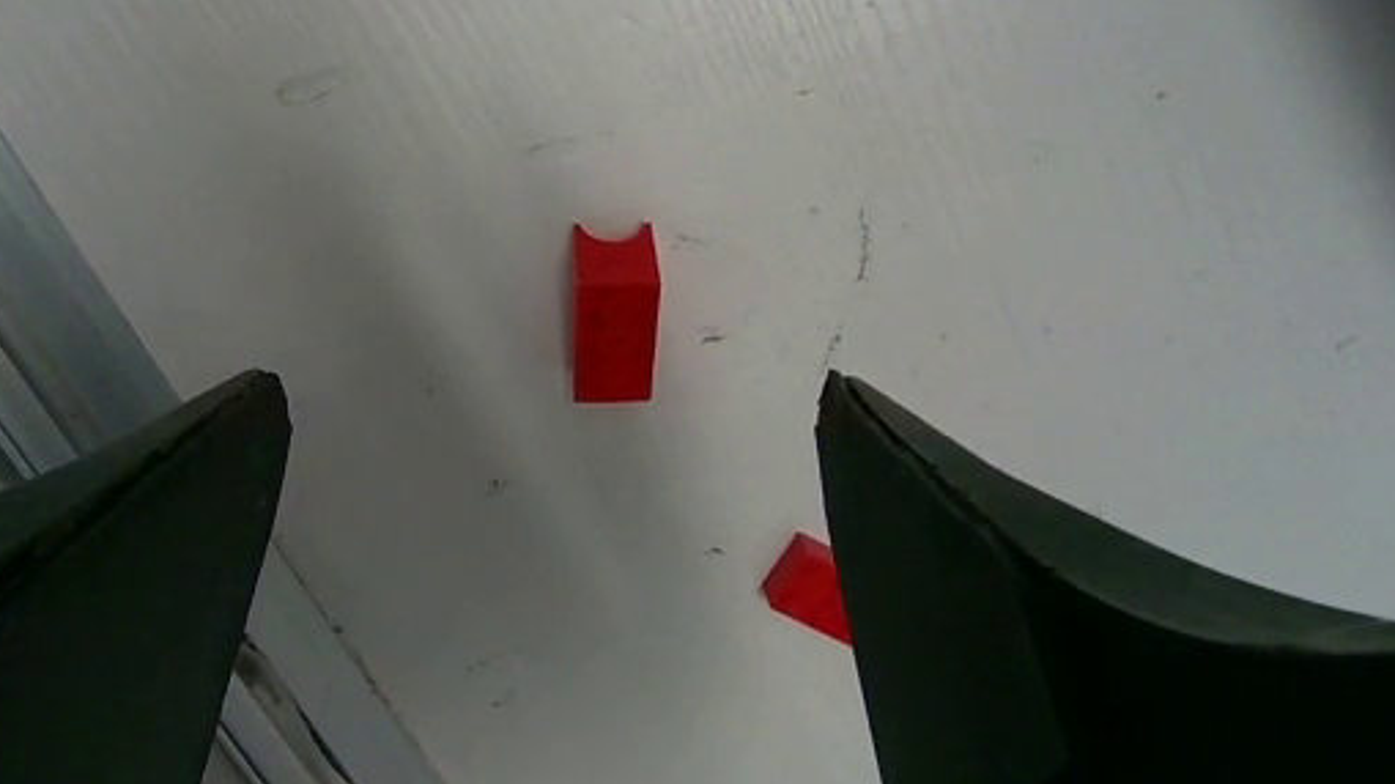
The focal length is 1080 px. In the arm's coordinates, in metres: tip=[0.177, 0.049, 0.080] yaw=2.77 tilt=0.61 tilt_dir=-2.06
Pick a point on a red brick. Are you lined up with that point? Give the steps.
Red brick: pixel (609, 311)
Spot straight below the gripper: (536, 258)
Gap right in the image ≈ 0.013 m
Gap up in the image ≈ -0.007 m
Image right, in the arm's axes = (cos(yaw), sin(yaw)) = (cos(2.77), sin(2.77)) = (-0.932, 0.363)
Image up, in the arm's axes = (-sin(yaw), cos(yaw)) = (-0.363, -0.932)
Move = gap right × image right + gap up × image up = 0.013 × (-0.932, 0.363) + (-0.007) × (-0.363, -0.932) = (-0.010, 0.011) m
New position = tip + move = (0.177, 0.049) + (-0.010, 0.011) = (0.167, 0.060) m
Length of the move = √((-0.010)² + 0.011²) = 0.015 m
Lined up (within 0.02 m)? 0.015 < 0.02, so yes
